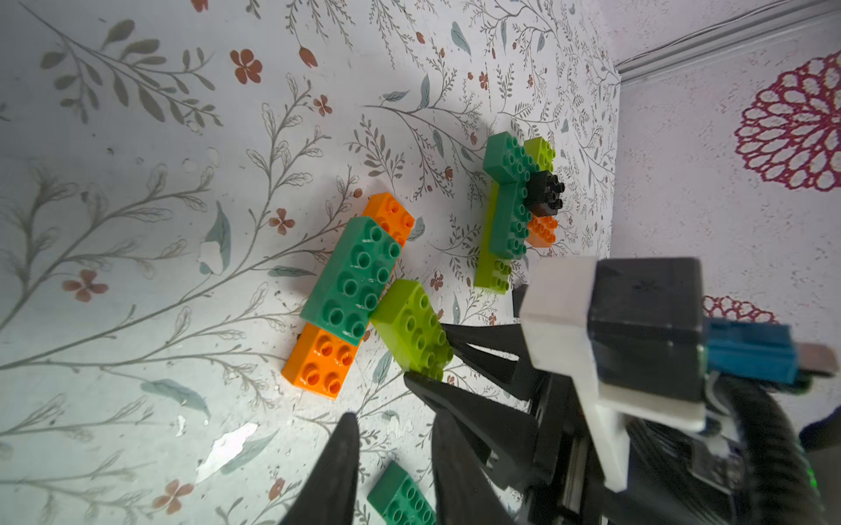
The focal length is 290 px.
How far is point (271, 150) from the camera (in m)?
0.166
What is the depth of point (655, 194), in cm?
63.2
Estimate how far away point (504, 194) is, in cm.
28.9
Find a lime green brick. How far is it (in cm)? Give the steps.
Pixel: (404, 320)
Opposite edges: (388, 348), (437, 318)
Size in pixels = sqrt((437 - 388)**2 + (348 - 318)**2) = 57 px
Physical size ~ 3.4 cm
Depth = focal length * physical size / size in pixels = 290 * 3.4 / 57 = 17.3 cm
